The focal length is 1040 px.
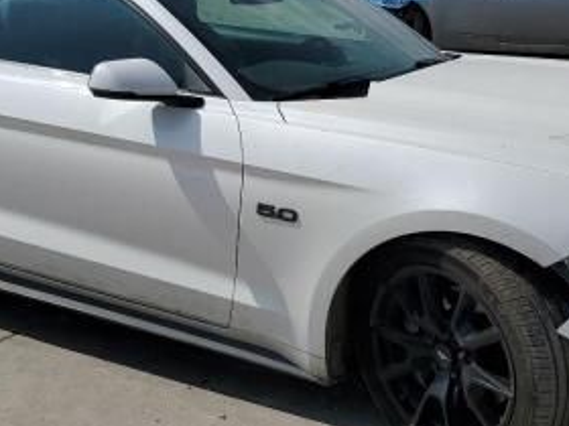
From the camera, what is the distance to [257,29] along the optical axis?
12.1ft

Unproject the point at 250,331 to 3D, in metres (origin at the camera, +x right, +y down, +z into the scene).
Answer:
(-0.10, 0.37, 3.26)

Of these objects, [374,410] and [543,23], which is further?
[543,23]

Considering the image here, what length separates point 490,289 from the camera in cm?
277

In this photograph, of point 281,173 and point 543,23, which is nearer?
point 281,173

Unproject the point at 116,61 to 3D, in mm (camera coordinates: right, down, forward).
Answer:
(-527, -477, 3261)

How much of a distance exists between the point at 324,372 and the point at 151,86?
1025 mm

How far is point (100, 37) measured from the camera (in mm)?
3590

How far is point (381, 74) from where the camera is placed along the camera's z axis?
12.1 ft

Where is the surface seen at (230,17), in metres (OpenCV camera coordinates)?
(-0.19, -0.69, 3.65)

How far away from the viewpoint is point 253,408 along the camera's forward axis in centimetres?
348

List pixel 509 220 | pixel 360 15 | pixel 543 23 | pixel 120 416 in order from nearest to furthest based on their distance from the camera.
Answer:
pixel 509 220 → pixel 120 416 → pixel 360 15 → pixel 543 23

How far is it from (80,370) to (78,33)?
47.2 inches

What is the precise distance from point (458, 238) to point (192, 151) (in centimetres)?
90

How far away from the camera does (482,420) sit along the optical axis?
2.96 m

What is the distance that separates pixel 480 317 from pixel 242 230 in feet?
2.52

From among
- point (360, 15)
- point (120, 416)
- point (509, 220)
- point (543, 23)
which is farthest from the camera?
point (543, 23)

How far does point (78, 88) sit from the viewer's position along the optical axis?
139 inches

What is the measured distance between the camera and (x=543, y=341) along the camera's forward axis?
2.73 metres

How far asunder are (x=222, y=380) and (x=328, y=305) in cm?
77

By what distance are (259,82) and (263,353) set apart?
870 mm

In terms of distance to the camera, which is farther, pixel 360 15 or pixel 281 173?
pixel 360 15

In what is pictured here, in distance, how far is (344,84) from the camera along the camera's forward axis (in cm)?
349
